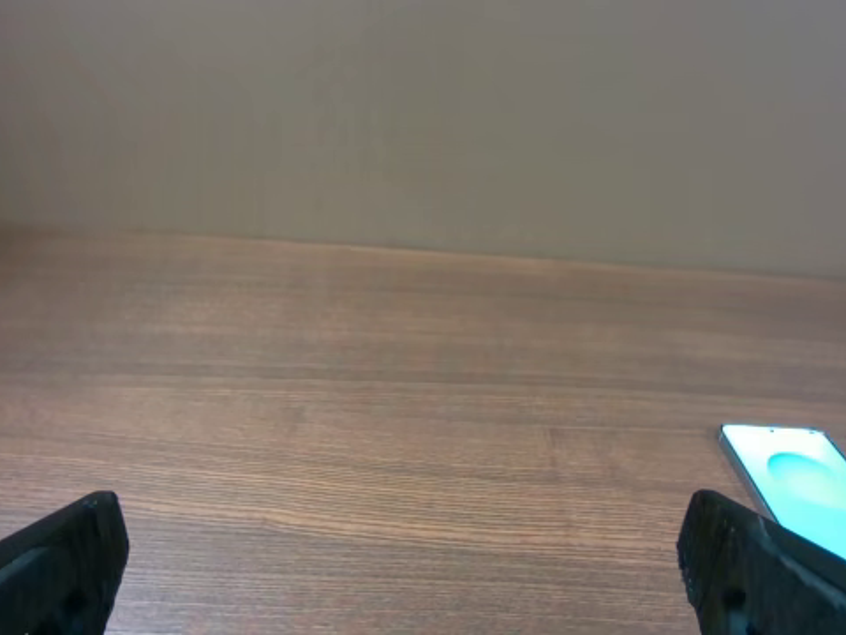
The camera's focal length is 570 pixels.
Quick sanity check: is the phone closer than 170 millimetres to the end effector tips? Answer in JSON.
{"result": false}
